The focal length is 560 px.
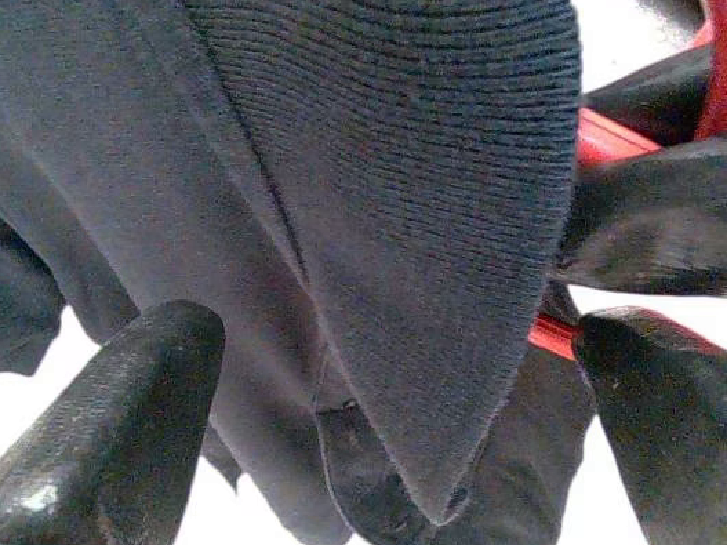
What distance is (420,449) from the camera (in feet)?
0.38

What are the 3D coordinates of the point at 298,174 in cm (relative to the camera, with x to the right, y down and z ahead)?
(-1.0, -1.5, 8.7)

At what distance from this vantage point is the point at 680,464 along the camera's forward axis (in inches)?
2.77

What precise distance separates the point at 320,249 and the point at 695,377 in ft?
0.20

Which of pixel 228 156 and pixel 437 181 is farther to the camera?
pixel 228 156

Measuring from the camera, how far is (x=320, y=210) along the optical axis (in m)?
0.09

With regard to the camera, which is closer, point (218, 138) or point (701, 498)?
point (701, 498)

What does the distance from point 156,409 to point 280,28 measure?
5.0 centimetres

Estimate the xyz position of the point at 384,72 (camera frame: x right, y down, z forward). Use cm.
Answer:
(0.2, -2.3, 6.5)

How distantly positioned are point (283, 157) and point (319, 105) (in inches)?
0.60

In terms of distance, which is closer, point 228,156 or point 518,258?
point 518,258

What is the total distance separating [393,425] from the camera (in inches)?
4.57

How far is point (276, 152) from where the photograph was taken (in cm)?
8.6

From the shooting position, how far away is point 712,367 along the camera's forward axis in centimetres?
7.1

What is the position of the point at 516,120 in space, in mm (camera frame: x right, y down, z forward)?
(17, -17, 63)

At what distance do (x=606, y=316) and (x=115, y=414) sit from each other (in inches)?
3.02

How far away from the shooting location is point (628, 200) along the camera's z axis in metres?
0.07

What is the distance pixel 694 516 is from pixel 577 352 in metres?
0.04

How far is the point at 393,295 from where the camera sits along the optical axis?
0.09m

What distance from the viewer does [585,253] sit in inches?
3.10

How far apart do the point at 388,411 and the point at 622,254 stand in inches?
2.28
